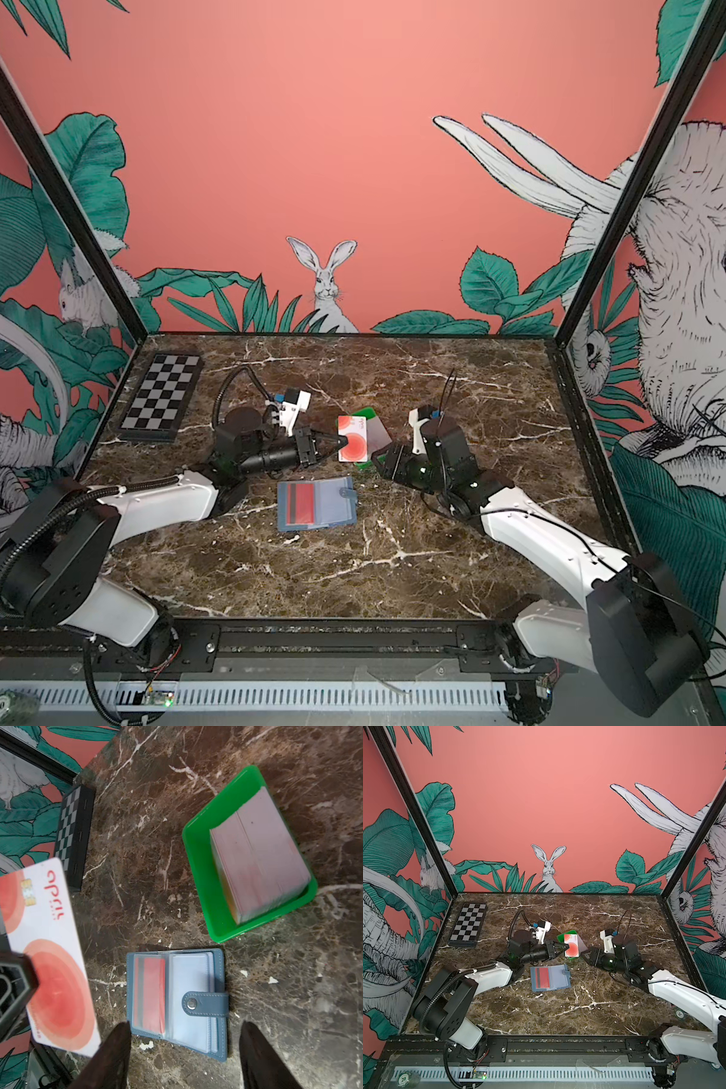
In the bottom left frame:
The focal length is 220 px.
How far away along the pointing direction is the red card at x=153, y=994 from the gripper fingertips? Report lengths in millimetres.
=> Approx. 145 mm
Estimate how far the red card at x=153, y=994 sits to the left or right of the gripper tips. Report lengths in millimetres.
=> Left: 40 mm
